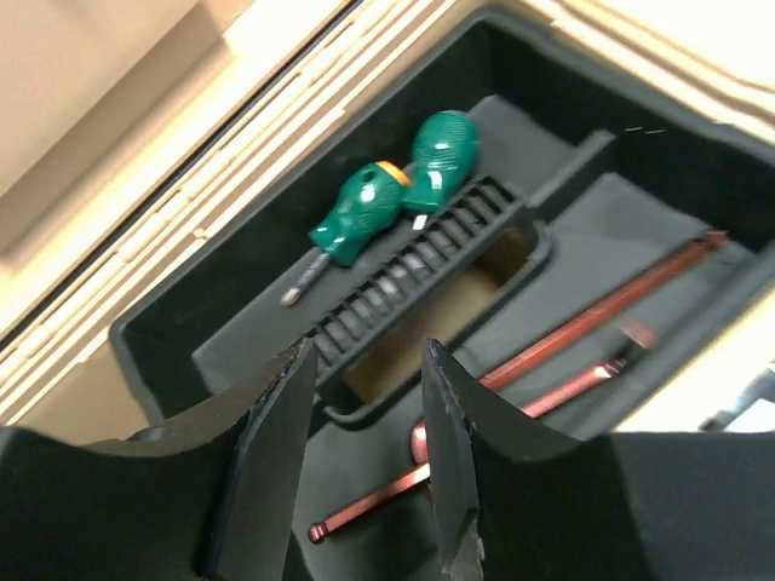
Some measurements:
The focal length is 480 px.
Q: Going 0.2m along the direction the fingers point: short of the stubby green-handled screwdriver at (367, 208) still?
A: nope
